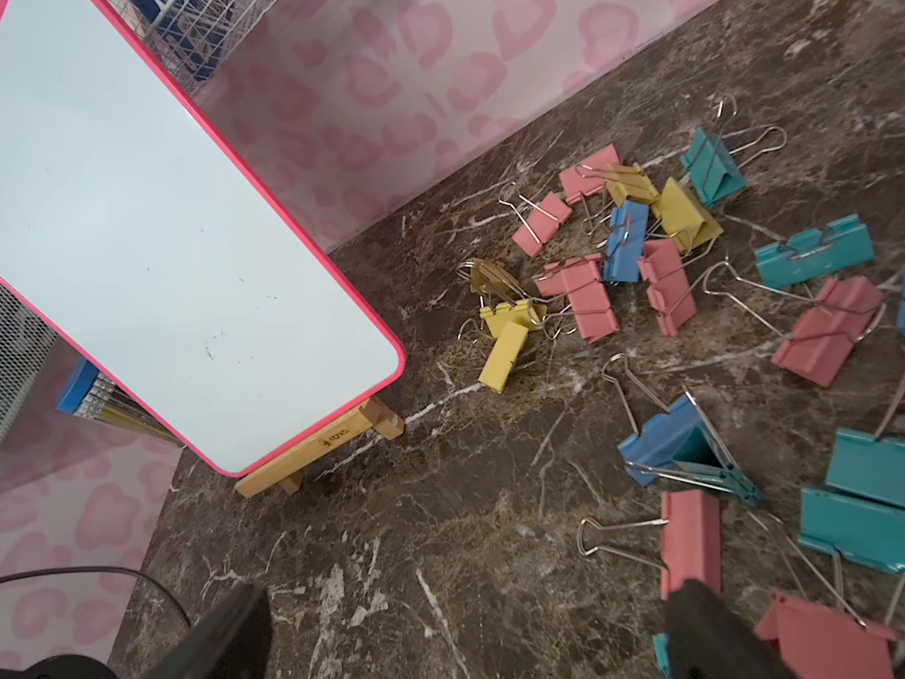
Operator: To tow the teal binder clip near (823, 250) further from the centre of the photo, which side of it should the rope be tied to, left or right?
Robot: right
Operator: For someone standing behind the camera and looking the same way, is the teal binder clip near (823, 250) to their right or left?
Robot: right
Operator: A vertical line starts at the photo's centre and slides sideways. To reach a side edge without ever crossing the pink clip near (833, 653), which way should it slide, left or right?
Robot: left
